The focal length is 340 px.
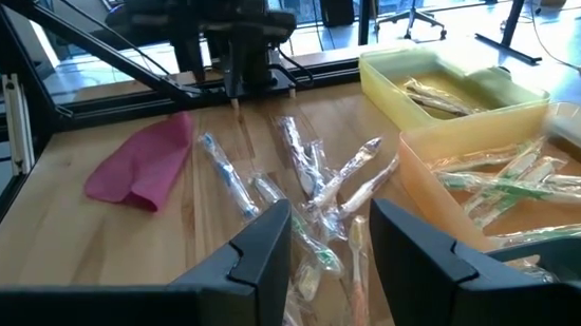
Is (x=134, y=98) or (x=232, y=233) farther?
(x=134, y=98)

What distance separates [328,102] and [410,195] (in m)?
0.26

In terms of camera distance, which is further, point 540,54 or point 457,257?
point 540,54

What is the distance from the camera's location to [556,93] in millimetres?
2203

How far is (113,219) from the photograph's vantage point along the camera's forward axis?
412 mm

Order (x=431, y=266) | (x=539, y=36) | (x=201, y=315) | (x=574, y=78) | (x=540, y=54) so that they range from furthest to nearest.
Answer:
1. (x=539, y=36)
2. (x=540, y=54)
3. (x=574, y=78)
4. (x=431, y=266)
5. (x=201, y=315)

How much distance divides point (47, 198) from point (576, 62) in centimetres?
338.3

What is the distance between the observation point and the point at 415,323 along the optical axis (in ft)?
0.24

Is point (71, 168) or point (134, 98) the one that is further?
point (134, 98)

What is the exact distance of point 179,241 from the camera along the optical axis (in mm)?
378

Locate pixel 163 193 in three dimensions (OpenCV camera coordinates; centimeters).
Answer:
(-15.6, 3.7, 42.7)

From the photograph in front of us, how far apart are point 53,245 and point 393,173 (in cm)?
40.3

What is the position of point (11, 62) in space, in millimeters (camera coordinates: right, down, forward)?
(-404, -146, 502)

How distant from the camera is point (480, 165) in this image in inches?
16.71

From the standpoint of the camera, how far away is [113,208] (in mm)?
426

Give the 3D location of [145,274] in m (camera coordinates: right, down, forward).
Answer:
(-0.144, 0.111, 0.347)

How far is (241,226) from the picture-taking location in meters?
0.39

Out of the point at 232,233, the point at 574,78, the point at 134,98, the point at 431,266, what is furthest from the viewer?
the point at 574,78

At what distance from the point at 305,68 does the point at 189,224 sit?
0.42 meters

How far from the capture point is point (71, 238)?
392mm

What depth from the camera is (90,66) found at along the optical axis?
3.09m

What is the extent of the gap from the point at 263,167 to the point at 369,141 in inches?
6.08

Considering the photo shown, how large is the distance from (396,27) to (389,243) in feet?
12.29
